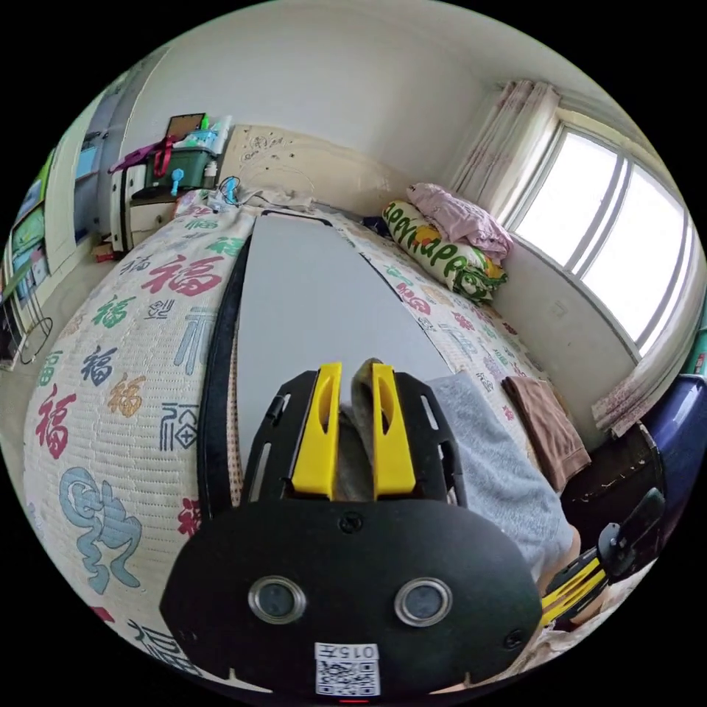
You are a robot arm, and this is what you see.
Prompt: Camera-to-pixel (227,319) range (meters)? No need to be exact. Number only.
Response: 0.43

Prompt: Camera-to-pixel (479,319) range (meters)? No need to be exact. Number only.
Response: 1.30

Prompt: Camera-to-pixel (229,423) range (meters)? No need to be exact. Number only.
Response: 0.29

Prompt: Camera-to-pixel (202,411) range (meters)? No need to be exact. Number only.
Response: 0.29

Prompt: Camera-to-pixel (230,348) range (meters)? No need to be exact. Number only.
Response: 0.39

